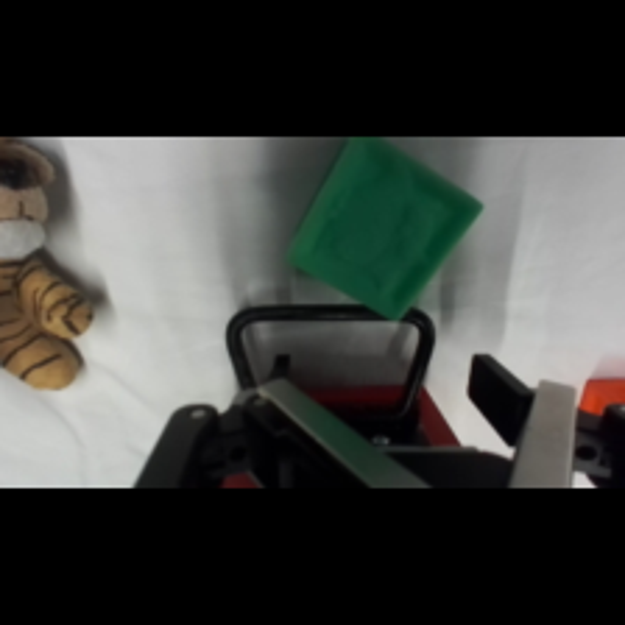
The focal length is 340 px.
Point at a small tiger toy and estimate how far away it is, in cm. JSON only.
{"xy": [40, 316], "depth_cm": 16.4}
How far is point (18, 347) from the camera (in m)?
0.184
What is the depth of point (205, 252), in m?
0.181
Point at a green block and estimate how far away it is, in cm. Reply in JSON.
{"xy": [383, 221], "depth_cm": 14.0}
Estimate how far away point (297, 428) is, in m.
0.093
